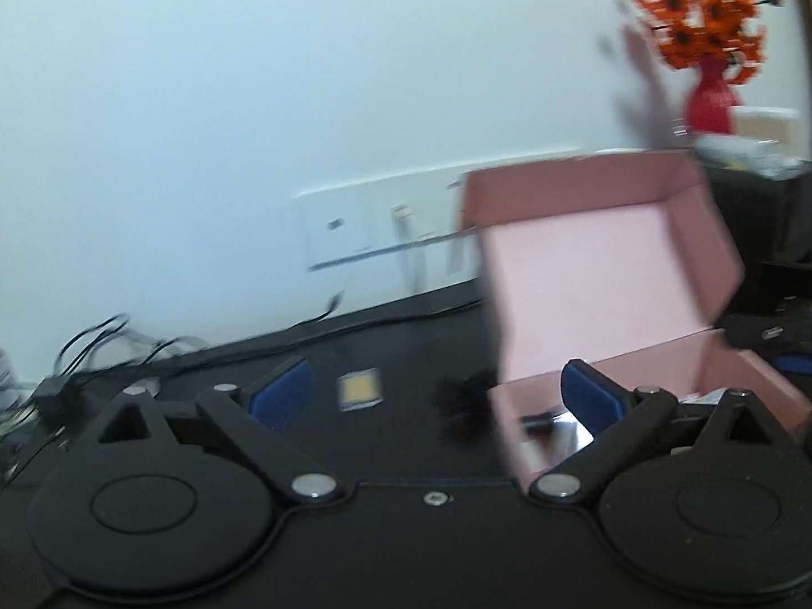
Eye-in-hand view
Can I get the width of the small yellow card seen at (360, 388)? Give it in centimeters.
4.0 centimeters
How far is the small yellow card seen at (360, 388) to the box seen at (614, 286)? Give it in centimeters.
23.2 centimeters
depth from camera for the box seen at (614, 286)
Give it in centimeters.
27.6 centimeters
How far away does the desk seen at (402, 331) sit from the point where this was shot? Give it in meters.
0.467 meters
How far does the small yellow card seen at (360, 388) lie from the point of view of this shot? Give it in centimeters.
36.0 centimeters
